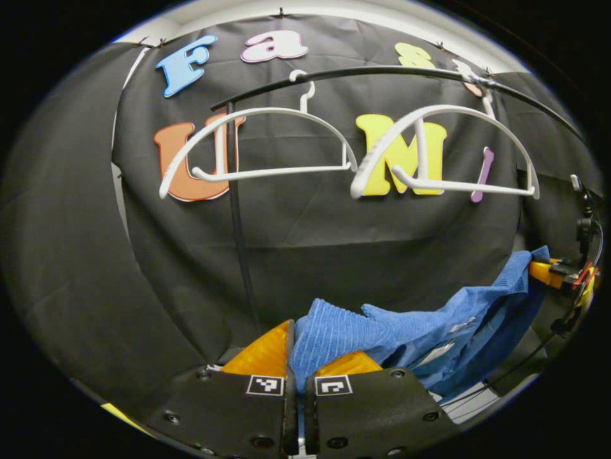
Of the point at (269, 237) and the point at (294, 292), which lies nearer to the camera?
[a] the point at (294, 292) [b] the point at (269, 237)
[b]

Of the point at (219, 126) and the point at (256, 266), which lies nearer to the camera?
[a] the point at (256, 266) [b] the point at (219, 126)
[b]

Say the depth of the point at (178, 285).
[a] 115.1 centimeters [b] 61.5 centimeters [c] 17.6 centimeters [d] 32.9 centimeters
[b]

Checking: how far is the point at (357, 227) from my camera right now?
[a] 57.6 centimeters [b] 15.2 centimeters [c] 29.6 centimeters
[a]

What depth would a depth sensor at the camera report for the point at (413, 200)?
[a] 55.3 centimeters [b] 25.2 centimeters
[a]

